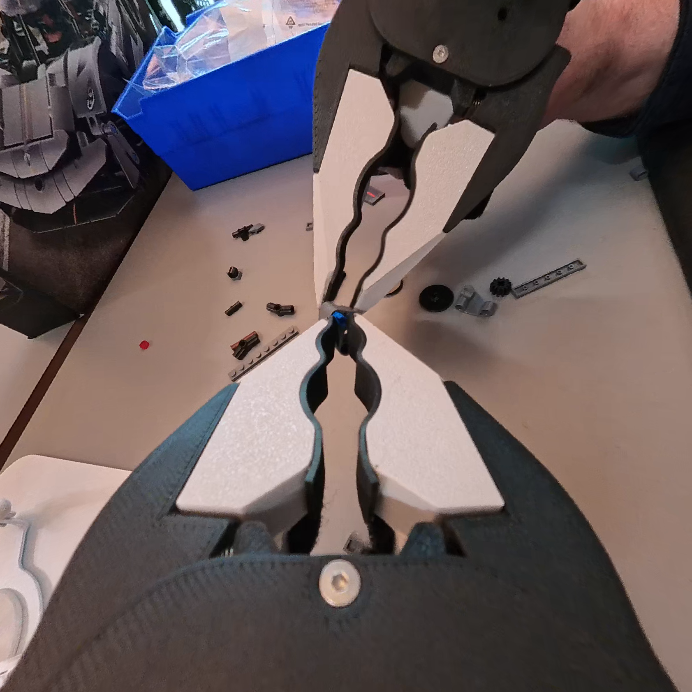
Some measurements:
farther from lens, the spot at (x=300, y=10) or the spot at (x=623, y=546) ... spot at (x=300, y=10)
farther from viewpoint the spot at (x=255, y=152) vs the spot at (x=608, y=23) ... spot at (x=255, y=152)
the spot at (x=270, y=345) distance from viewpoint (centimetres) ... 26.2
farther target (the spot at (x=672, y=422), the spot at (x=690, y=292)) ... spot at (x=690, y=292)
